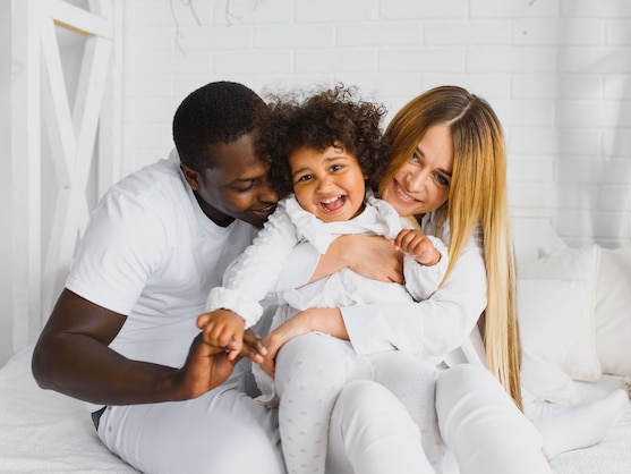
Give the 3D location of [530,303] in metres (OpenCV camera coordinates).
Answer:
(0.62, 0.19, 2.16)

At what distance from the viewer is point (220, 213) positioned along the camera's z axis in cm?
159

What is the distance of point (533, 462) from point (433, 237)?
1.86 feet

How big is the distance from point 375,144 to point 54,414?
96cm

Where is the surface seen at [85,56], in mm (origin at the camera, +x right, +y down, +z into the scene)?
(-832, -654, 2713)

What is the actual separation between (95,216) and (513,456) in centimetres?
87

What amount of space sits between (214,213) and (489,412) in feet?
2.34

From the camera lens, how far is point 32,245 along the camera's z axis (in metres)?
2.28

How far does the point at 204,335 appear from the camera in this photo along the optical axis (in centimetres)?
116

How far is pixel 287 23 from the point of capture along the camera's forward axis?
272 cm

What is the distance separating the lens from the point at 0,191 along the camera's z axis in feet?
8.02

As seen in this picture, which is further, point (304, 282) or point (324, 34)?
point (324, 34)

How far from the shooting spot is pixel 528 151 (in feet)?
8.61

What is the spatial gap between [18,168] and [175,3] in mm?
967

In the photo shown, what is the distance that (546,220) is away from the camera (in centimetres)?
259

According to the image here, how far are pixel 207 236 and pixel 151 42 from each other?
1.52 meters

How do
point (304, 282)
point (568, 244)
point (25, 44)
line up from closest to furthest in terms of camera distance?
point (304, 282)
point (25, 44)
point (568, 244)

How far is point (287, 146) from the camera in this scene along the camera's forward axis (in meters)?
1.45

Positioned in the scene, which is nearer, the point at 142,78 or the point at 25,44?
the point at 25,44

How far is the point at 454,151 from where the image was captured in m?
1.58

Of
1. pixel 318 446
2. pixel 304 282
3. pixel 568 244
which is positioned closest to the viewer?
pixel 318 446

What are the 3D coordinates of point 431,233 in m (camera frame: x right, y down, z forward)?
(0.26, -0.01, 1.69)

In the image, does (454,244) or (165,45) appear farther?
(165,45)
